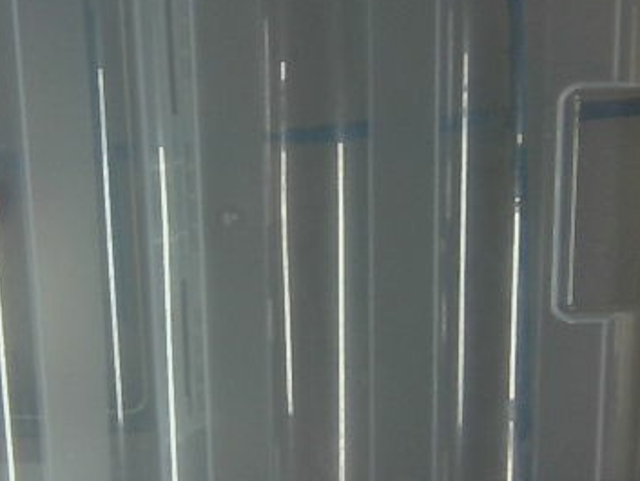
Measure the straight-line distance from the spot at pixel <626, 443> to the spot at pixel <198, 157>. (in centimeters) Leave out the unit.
19.1
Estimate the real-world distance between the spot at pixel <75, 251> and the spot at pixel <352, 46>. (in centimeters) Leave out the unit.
12.2
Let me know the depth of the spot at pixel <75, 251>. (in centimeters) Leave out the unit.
29.8
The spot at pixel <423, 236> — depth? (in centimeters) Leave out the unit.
30.2
